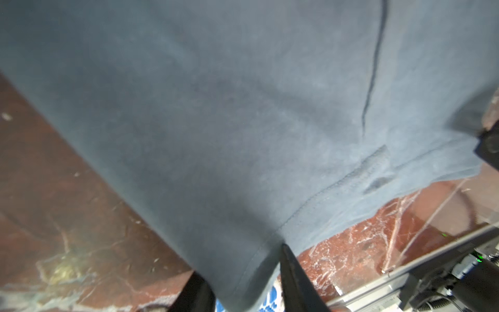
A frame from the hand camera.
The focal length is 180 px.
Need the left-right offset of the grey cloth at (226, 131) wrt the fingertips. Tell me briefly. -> 0.3 inches to the left or so.
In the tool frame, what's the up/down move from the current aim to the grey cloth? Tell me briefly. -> Approximately 2.6 inches up.
